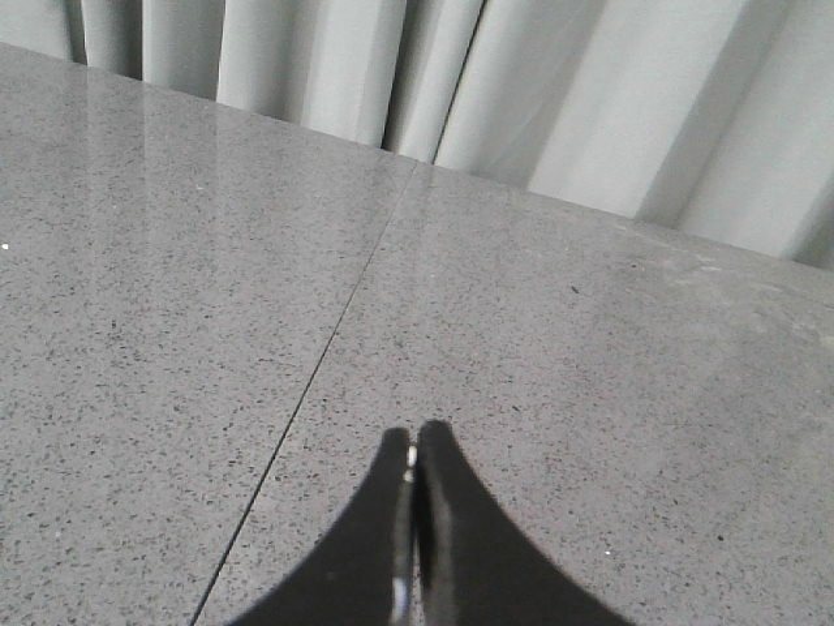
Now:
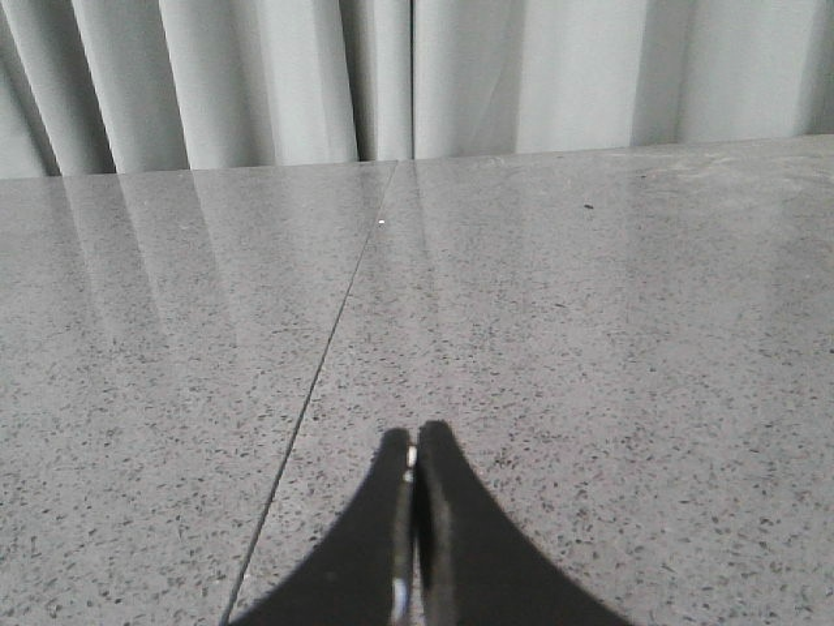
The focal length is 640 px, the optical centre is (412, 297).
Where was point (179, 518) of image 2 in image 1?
[141, 560]
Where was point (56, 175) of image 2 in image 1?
[82, 63]
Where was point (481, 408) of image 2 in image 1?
hidden
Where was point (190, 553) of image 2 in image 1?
[146, 602]
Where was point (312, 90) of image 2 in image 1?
[357, 67]
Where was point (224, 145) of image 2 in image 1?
[256, 87]
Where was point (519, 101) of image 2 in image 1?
[549, 137]
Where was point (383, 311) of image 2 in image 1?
[361, 364]
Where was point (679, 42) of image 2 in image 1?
[714, 136]
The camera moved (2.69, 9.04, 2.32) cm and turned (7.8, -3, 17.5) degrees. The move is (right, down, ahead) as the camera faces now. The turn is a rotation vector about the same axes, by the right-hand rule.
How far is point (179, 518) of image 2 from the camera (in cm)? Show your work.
Match in image 1: (141, 560)
Lens distortion: small
Corrected for the turn = (141, 560) rotated by (-7.8, 3, -17.5) degrees = (270, 732)
Parallax in y = 732 - 518 = 214 px
Pixels from centre = 732 - 297 = 435 px
Depth = (focal length * move down - pixels from centre * move ahead) / parallax = (640 * 9.04 - 435 * 2.32) / 214 = (5785.6 - 1009.2) / 214 = 4776.4 / 214 = 22.3 cm
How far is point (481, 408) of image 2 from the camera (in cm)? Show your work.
Match in image 1: hidden, so can't triangulate
Estimated depth ≈ 27.2 cm
